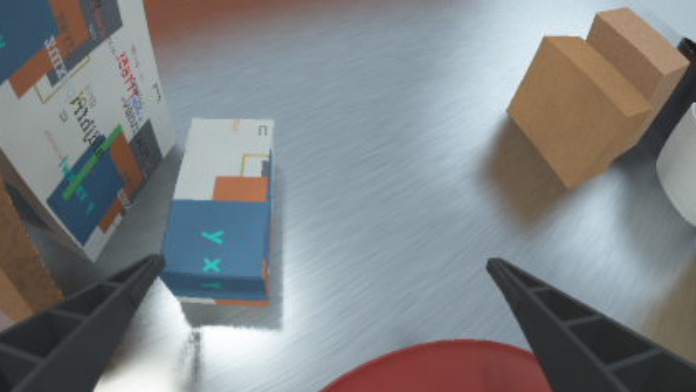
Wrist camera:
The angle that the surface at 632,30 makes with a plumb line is 77°.
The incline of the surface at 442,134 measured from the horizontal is 0°.
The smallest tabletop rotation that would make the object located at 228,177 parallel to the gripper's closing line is 87°.
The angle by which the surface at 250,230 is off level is 0°.
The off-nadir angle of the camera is 36°.
